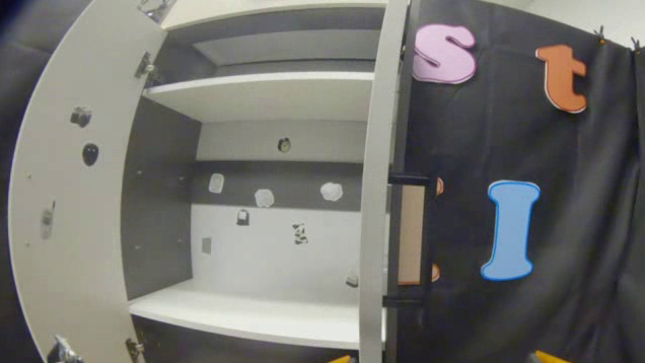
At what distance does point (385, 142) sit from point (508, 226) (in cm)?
65.1

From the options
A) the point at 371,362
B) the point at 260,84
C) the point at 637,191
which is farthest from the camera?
the point at 637,191

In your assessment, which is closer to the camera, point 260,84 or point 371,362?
point 371,362

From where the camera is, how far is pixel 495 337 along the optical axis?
662mm

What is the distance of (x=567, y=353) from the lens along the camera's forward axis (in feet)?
1.996

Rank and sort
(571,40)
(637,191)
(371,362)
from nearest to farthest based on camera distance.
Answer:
(371,362) → (637,191) → (571,40)

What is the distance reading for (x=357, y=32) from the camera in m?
0.560

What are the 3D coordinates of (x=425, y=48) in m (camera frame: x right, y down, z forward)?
(0.233, -0.401, 0.753)

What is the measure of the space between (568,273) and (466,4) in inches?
36.83

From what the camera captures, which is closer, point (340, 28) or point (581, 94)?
point (340, 28)

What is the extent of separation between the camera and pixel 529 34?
0.725 metres

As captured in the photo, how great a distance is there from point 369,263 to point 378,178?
6.1 centimetres

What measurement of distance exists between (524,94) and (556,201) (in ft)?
1.111

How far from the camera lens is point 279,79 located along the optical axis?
0.478m

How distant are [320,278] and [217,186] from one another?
33.5cm

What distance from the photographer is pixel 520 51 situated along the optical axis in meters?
0.721

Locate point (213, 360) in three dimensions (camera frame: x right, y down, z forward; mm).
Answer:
(-312, 462, 664)

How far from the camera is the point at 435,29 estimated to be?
75.9 cm

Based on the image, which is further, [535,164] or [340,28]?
[535,164]

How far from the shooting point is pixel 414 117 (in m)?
0.743

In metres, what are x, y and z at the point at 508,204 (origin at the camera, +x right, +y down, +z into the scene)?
(0.449, 0.056, 0.691)

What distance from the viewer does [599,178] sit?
24.46 inches

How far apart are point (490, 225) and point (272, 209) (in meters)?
0.516
